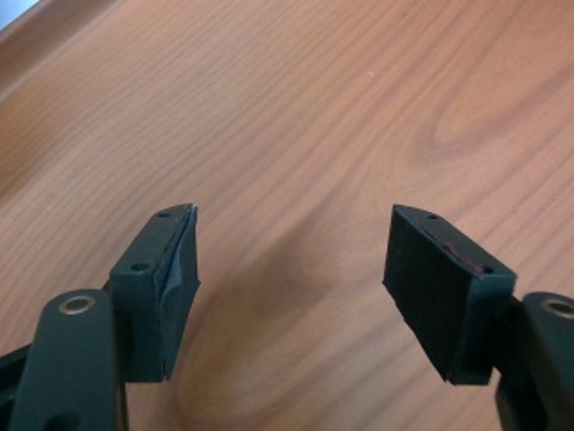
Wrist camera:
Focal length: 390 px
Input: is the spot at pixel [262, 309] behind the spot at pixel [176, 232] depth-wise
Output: yes
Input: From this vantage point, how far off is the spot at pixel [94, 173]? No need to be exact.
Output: It's 5 inches away.
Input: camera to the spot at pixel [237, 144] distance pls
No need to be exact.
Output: I'd say 5 inches.
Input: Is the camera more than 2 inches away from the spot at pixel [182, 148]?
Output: yes
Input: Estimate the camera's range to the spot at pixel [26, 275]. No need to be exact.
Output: 4 inches or so.
